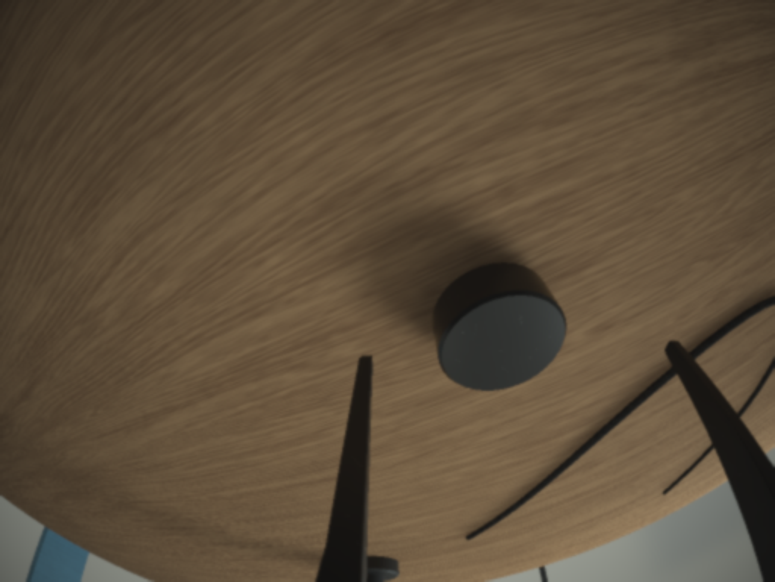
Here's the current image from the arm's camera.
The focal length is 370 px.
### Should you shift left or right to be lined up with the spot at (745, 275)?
right

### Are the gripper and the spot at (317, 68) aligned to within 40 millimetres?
no

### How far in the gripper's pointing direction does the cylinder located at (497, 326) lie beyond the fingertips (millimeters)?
21

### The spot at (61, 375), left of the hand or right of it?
left

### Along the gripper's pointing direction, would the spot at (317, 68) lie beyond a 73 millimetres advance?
no

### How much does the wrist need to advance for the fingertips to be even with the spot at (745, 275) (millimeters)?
47

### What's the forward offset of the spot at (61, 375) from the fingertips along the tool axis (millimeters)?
33

